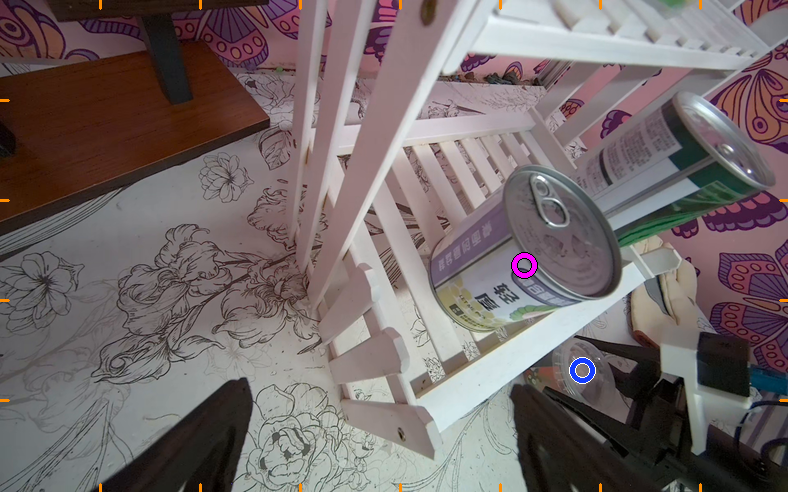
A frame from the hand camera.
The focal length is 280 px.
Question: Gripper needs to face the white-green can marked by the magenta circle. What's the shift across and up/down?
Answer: 6.8 cm right; 1.9 cm up.

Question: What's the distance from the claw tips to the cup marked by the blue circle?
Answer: About 31.2 cm.

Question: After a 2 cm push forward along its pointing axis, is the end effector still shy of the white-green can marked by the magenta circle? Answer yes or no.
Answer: Yes.

